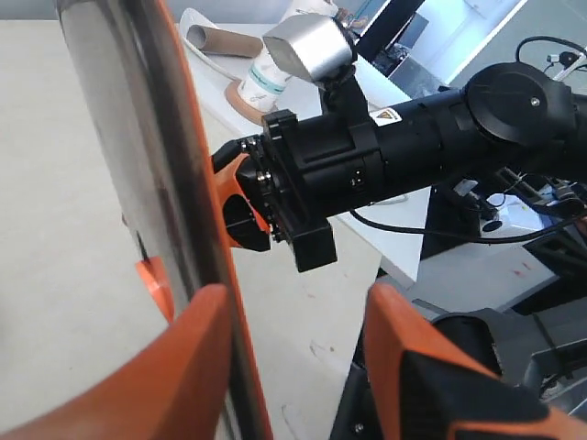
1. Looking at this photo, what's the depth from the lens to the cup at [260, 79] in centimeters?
about 94.2 cm
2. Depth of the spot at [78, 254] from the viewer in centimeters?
about 46.7 cm
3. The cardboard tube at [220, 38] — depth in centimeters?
about 108.1 cm
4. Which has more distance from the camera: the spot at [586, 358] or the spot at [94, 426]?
the spot at [586, 358]
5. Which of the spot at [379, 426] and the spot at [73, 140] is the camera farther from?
the spot at [73, 140]
